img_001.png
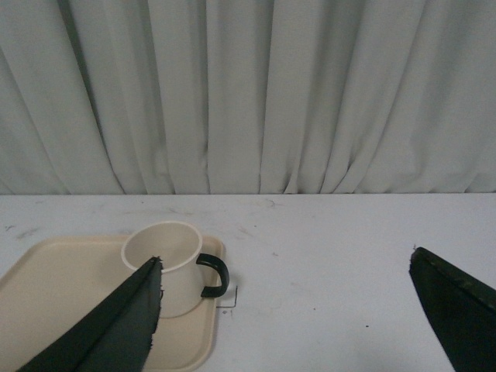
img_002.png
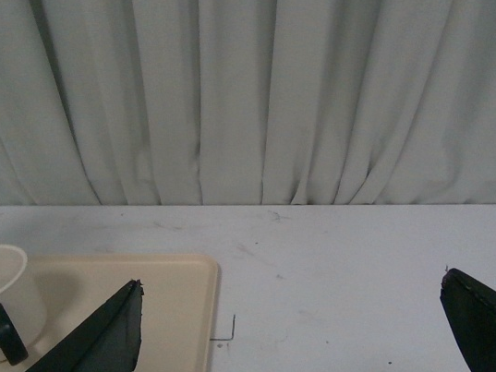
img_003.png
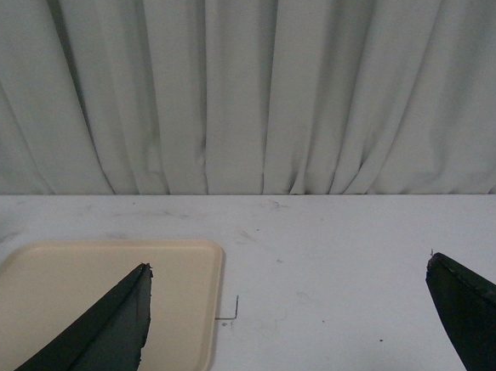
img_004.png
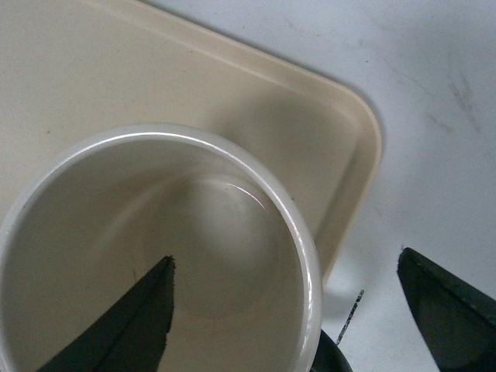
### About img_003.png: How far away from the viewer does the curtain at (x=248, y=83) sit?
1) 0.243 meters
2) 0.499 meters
2

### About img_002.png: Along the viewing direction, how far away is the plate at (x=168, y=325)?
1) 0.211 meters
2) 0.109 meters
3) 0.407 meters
3

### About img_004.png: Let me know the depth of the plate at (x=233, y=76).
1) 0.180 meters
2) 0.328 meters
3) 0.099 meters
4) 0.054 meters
1

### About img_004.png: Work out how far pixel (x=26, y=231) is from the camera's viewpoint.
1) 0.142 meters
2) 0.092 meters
2

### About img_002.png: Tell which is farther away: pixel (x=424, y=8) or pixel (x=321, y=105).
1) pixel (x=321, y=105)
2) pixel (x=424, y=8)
1

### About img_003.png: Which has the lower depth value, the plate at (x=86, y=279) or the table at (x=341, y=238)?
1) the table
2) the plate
2

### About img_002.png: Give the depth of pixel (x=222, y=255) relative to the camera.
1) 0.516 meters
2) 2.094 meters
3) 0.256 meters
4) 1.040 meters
1

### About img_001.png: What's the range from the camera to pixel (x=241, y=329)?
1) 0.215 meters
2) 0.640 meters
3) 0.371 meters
3

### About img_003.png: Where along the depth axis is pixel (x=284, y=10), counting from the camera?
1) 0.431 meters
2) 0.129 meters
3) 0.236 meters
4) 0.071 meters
1

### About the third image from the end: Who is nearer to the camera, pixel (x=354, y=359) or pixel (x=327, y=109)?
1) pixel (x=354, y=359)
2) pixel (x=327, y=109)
1

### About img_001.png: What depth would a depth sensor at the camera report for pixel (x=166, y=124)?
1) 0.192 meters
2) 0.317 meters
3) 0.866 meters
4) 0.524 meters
4

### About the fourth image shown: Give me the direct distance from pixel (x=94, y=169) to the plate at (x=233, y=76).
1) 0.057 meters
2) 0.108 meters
2

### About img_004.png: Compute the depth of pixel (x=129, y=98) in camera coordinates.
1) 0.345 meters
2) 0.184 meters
2

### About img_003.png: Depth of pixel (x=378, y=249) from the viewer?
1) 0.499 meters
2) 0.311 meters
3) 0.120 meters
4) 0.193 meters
1

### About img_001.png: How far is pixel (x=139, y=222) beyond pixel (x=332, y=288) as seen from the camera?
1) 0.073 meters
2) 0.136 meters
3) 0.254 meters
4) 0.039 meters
2

